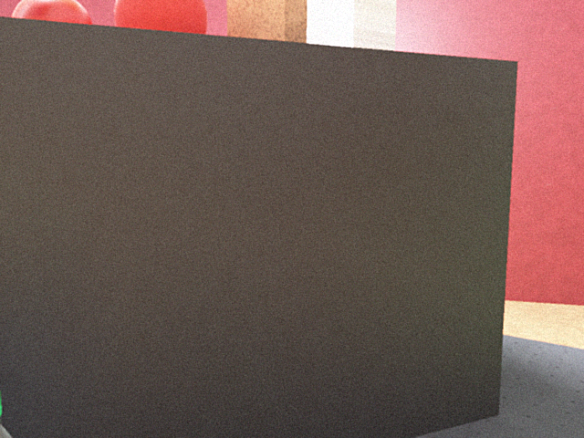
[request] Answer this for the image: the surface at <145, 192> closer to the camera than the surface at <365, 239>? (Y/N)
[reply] Y
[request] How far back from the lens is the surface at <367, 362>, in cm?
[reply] 45.1
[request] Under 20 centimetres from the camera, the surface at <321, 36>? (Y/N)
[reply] N
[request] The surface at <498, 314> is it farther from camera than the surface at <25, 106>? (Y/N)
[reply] Y
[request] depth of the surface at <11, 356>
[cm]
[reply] 34.0
